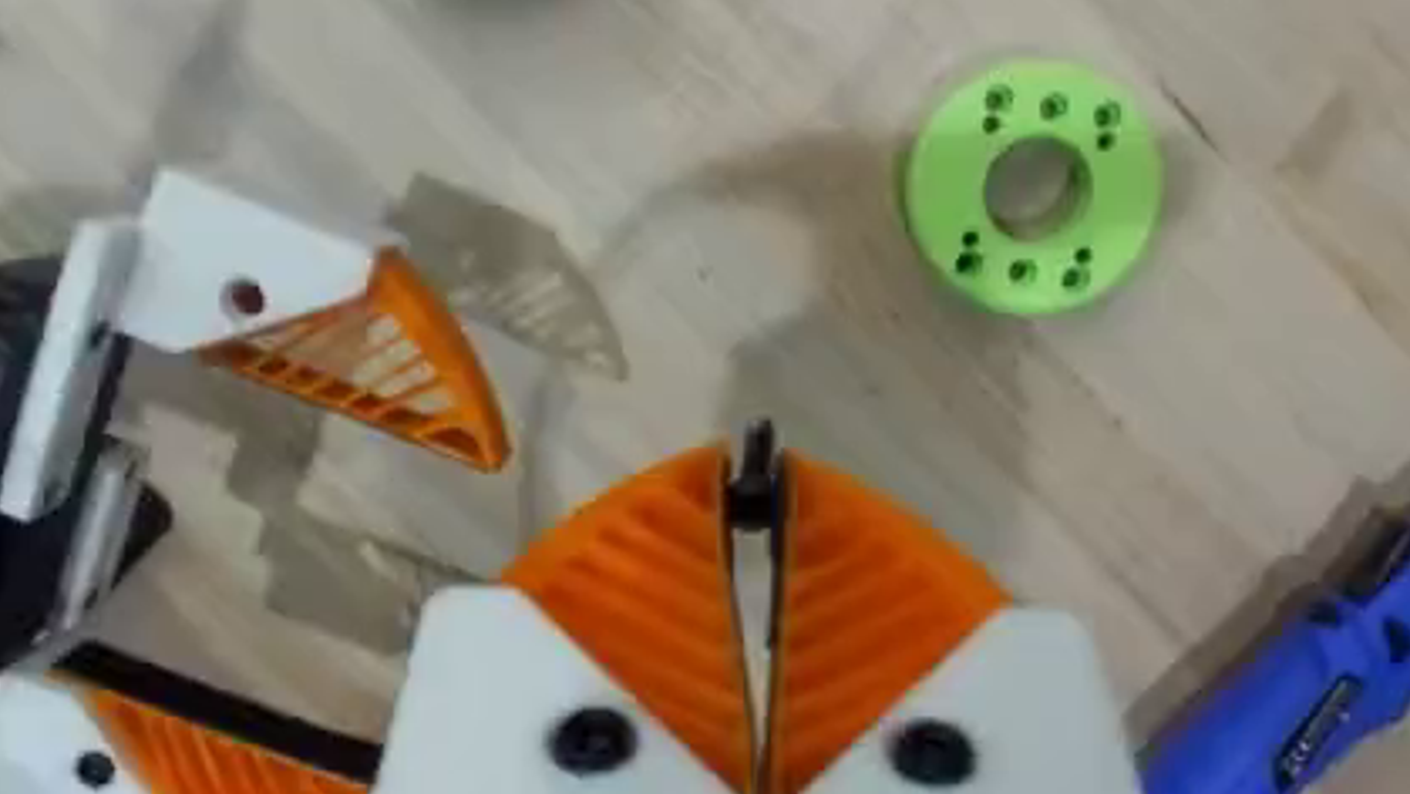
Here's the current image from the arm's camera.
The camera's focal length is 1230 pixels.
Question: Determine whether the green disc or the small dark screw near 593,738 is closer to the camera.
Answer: The small dark screw

